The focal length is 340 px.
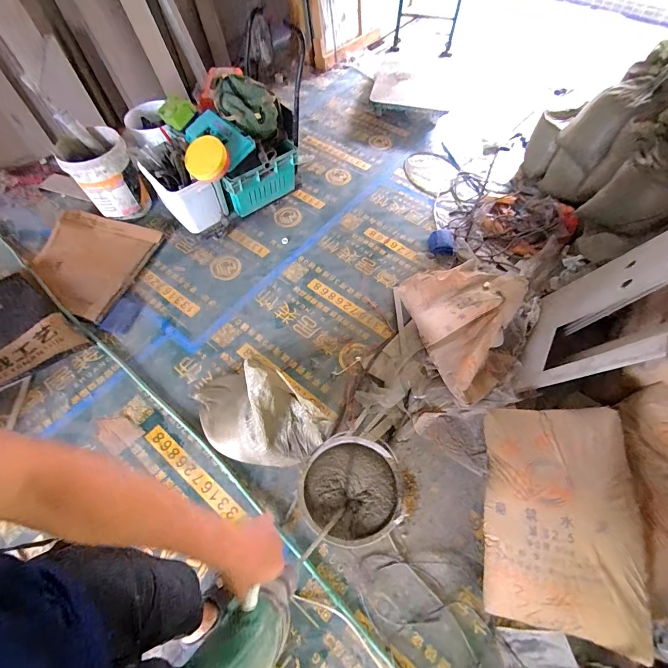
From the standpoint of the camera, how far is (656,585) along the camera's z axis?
955 mm

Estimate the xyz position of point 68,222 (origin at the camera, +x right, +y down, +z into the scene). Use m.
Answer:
(-1.428, -0.599, 1.847)

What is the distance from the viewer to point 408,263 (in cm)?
183.9

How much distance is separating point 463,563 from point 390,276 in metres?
1.272

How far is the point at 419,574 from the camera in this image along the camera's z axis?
3.790 feet

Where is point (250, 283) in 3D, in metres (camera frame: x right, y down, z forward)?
(-0.430, -0.262, 1.769)

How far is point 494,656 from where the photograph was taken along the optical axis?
1052mm

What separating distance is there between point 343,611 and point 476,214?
6.502ft

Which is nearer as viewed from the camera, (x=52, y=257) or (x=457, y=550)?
(x=457, y=550)

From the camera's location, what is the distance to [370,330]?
5.333ft

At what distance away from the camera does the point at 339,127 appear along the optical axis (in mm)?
2547

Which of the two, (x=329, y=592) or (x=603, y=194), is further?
(x=603, y=194)

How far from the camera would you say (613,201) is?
1578 mm

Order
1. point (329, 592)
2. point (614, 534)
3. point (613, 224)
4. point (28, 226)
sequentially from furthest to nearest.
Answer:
point (28, 226), point (613, 224), point (329, 592), point (614, 534)

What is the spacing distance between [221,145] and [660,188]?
1.864 meters

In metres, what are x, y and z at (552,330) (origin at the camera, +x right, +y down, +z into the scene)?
(0.933, -0.017, 1.467)

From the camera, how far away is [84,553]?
55.1 centimetres

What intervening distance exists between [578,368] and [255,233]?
65.01 inches

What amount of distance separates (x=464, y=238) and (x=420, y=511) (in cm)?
141.2

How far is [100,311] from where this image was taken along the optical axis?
1.584m

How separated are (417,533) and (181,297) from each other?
1.450 m

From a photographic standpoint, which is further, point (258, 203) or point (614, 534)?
point (258, 203)

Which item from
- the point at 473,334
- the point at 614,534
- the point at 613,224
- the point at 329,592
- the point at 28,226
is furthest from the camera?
the point at 28,226
